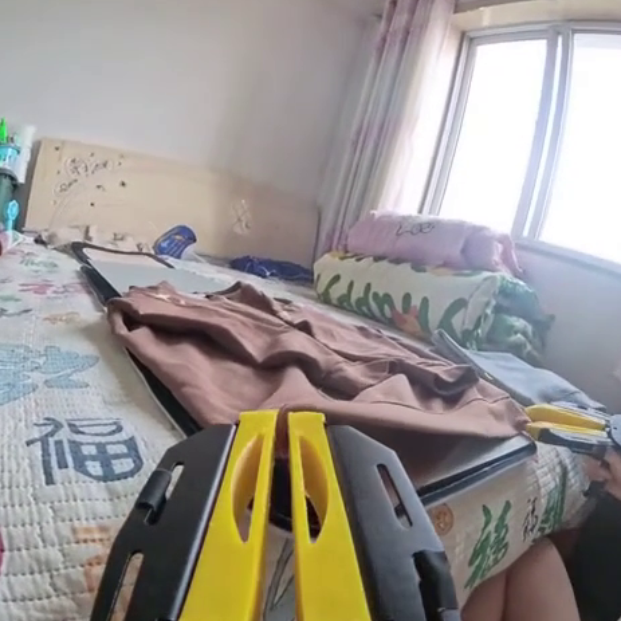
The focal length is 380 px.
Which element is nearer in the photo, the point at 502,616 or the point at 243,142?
the point at 502,616

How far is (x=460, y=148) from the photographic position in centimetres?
295.8

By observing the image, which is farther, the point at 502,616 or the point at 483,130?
the point at 483,130

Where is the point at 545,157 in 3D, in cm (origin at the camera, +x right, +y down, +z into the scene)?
(165.1, -117.0, 236.7)

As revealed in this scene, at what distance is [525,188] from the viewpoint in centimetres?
246.9

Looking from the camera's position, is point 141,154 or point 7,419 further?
point 141,154

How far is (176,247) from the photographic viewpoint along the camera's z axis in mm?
2946

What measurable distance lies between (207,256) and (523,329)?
2.469 meters

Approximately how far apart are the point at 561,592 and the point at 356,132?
3.410 m

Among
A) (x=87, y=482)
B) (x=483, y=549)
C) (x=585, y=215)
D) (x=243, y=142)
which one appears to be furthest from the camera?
(x=243, y=142)

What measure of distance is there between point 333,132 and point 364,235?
5.560 ft

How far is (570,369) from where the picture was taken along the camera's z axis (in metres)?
1.935

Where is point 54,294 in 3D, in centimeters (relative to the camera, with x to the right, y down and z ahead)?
(-73.7, -8.4, 95.3)

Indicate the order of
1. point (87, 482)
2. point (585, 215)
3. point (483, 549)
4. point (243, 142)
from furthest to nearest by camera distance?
point (243, 142)
point (585, 215)
point (483, 549)
point (87, 482)

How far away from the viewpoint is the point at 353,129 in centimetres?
323.6

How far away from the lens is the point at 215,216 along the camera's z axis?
3.204m

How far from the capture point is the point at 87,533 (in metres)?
0.225

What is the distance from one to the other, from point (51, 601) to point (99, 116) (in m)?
3.319

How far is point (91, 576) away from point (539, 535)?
2.925 feet

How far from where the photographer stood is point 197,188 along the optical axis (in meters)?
3.092

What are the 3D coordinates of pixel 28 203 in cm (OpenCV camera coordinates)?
(-204.5, -93.0, 233.1)

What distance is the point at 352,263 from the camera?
2.354 metres

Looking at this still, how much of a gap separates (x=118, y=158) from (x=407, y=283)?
2372 mm
